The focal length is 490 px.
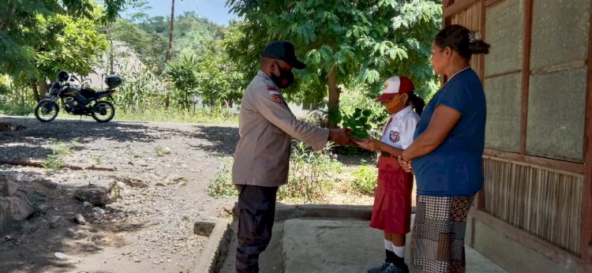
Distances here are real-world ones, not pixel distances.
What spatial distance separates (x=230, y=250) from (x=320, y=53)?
5.33 meters

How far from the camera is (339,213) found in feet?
17.2

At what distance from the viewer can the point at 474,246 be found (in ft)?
12.4

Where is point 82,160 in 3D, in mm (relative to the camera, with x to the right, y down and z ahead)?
(-3389, 382, 7723)

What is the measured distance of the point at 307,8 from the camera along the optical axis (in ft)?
31.5

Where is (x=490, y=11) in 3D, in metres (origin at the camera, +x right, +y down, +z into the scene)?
(1.48, -0.95, 3.69)

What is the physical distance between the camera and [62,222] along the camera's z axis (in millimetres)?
5008

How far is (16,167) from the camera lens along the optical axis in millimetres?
7125

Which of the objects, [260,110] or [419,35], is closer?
[260,110]

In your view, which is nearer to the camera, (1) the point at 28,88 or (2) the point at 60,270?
(2) the point at 60,270

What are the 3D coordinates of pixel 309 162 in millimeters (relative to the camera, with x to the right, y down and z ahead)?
(201, 374, 7094)

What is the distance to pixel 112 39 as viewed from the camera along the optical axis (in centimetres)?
3297

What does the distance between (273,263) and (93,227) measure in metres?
2.17

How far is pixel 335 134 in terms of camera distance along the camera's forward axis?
3.02 metres

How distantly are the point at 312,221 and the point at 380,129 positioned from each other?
6.07 metres

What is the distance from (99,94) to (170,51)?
486 inches

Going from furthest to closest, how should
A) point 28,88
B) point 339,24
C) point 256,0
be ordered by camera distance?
point 28,88 → point 256,0 → point 339,24

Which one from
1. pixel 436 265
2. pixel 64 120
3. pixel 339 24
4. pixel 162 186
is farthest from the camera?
pixel 64 120

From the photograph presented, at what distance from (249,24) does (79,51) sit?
35.4 feet

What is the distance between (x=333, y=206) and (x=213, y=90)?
1818 cm

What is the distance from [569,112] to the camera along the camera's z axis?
2709mm

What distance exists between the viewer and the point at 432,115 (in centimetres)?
218
